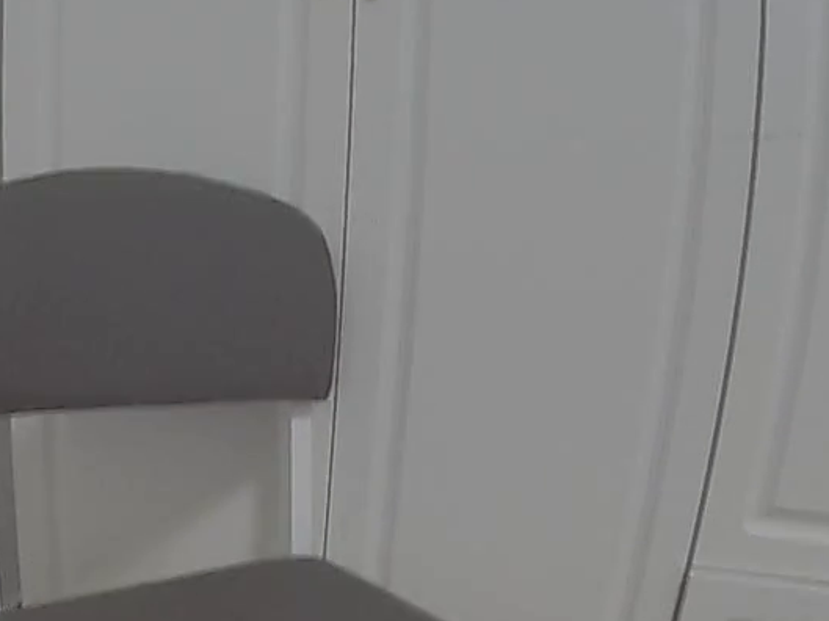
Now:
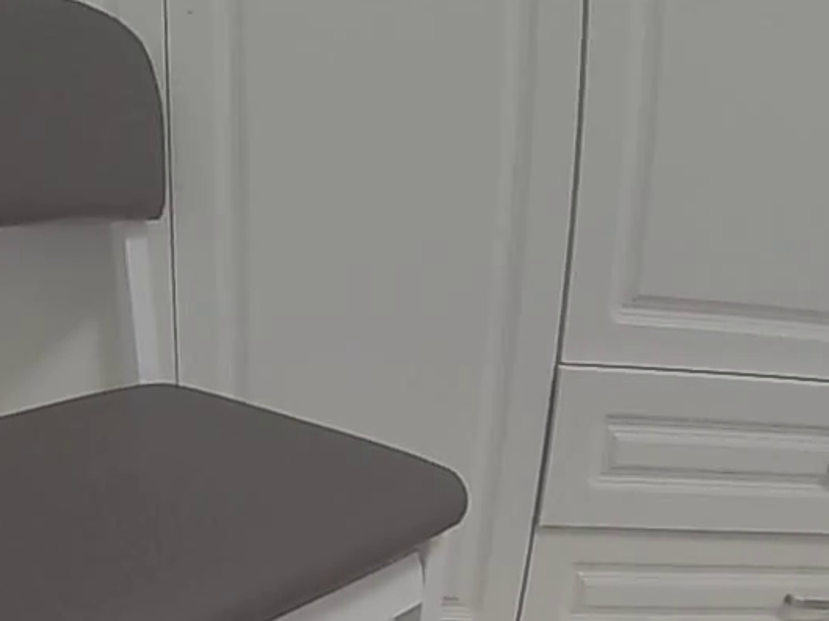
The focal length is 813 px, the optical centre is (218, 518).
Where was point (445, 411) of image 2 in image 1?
[574, 605]
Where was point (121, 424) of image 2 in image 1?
[271, 603]
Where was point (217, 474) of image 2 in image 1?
out of view
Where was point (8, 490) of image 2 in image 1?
out of view
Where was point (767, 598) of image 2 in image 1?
out of view
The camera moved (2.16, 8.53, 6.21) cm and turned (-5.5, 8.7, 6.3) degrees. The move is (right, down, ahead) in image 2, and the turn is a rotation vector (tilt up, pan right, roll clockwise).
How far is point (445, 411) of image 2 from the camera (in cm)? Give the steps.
Same point in image 1: (574, 605)
Lens distortion: too large to triangulate
Estimated depth ~ 84.0 cm
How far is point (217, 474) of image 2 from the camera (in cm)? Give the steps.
Same point in image 1: out of view, so can't triangulate
Estimated depth ~ 55.1 cm
